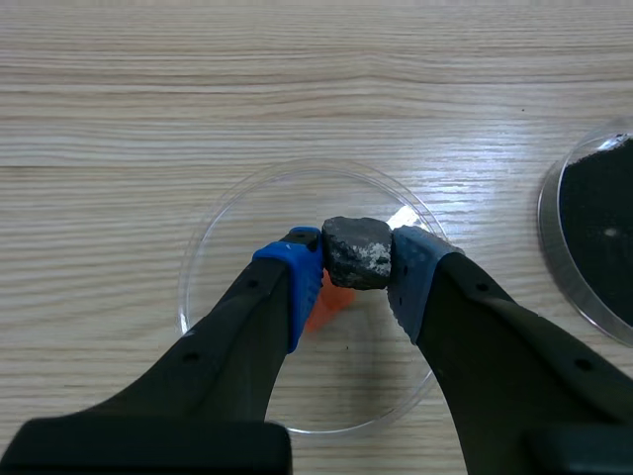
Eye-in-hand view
Input: Let's figure out how wide the dark grey mineral is. Report lengths in cm. A rough figure will do.
Output: 2 cm
Input: Looking at this photo, what's the depth of the dark grey mineral?
(A) 13 cm
(B) 18 cm
Output: (A) 13 cm
